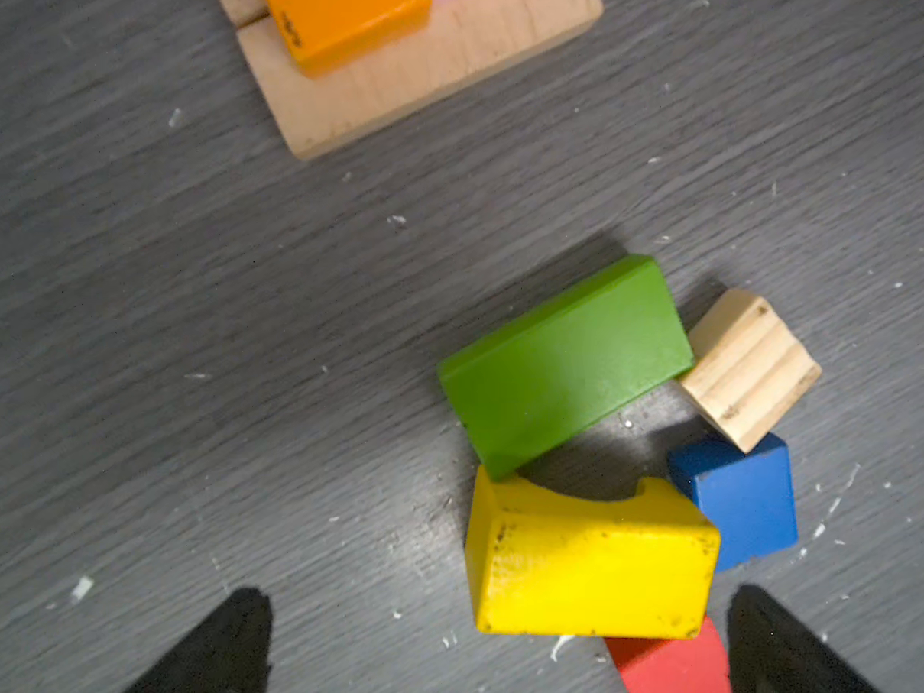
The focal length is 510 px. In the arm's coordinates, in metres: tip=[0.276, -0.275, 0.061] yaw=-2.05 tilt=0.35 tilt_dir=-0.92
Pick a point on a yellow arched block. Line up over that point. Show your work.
Yellow arched block: at (574, 565)
Going straight down, the gripper lands at: (462, 511)
Offset right in the picture ≈ 0.026 m
Offset up in the picture ≈ -0.008 m
Picture right, in the arm's axes = (cos(yaw), sin(yaw)) = (cos(-2.05), sin(-2.05)) = (-0.461, -0.887)
Picture up, in the arm's axes = (-sin(yaw), cos(yaw)) = (0.887, -0.461)
Move = offset right × picture right + offset up × picture up = 0.026 × (-0.461, -0.887) + (-0.008) × (0.887, -0.461) = (-0.019, -0.019) m
Goal = tip + move = (0.276, -0.275) + (-0.019, -0.019) = (0.257, -0.294) m
Length of the move = √((-0.019)² + (-0.019)²) = 0.027 m
Lined up already (within 0.02 m)? 0.027 ≥ 0.02, so no
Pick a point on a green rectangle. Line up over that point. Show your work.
Green rectangle: at (548, 374)
Going straight down, the gripper lands at: (462, 511)
Offset right in the picture ≈ 0.021 m
Offset up in the picture ≈ 0.035 m
Picture right, in the arm's axes = (cos(yaw), sin(yaw)) = (cos(-2.05), sin(-2.05)) = (-0.461, -0.887)
Picture up, in the arm's axes = (-sin(yaw), cos(yaw)) = (0.887, -0.461)
Move = offset right × picture right + offset up × picture up = 0.021 × (-0.461, -0.887) + 0.035 × (0.887, -0.461) = (0.021, -0.035) m
Goal = tip + move = (0.276, -0.275) + (0.021, -0.035) = (0.297, -0.310) m
Length of the move = √(0.021² + (-0.035)²) = 0.041 m
Lined up already (within 0.02 m)? 0.041 ≥ 0.02, so no
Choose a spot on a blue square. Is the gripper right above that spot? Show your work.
Blue square: at (737, 486)
Going straight down, the gripper lands at: (462, 511)
Offset right in the picture ≈ 0.077 m
Offset up in the picture ≈ 0.002 m
Picture right, in the arm's axes = (cos(yaw), sin(yaw)) = (cos(-2.05), sin(-2.05)) = (-0.461, -0.887)
Picture up, in the arm's axes = (-sin(yaw), cos(yaw)) = (0.887, -0.461)
Move = offset right × picture right + offset up × picture up = 0.077 × (-0.461, -0.887) + 0.002 × (0.887, -0.461) = (-0.034, -0.069) m
Goal = tip + move = (0.276, -0.275) + (-0.034, -0.069) = (0.242, -0.344) m
Length of the move = √((-0.034)² + (-0.069)²) = 0.077 m
Lined up (within 0.02 m)? 0.077 ≥ 0.02, so no
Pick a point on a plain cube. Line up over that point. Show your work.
Plain cube: at (675, 674)
Going straight down, the gripper lands at: (462, 511)
Offset right in the picture ≈ 0.062 m
Offset up in the picture ≈ -0.052 m
Picture right, in the arm's axes = (cos(yaw), sin(yaw)) = (cos(-2.05), sin(-2.05)) = (-0.461, -0.887)
Picture up, in the arm's axes = (-sin(yaw), cos(yaw)) = (0.887, -0.461)
Move = offset right × picture right + offset up × picture up = 0.062 × (-0.461, -0.887) + (-0.052) × (0.887, -0.461) = (-0.075, -0.031) m
Goal = tip + move = (0.276, -0.275) + (-0.075, -0.031) = (0.201, -0.306) m
Length of the move = √((-0.075)² + (-0.031)²) = 0.081 m
Lined up already (within 0.02 m)? 0.081 ≥ 0.02, so no
